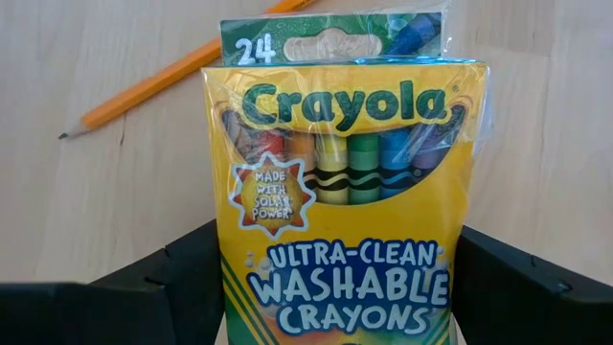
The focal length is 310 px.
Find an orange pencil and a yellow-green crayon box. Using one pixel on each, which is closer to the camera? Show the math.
Orange pencil: at (207, 53), depth: about 14.8 cm
Yellow-green crayon box: at (337, 268), depth: about 8.0 cm
Comparison: 8.0 < 14.8
Closer to the camera: yellow-green crayon box
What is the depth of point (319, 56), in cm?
9.3
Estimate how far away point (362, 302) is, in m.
0.082
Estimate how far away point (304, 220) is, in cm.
7.8
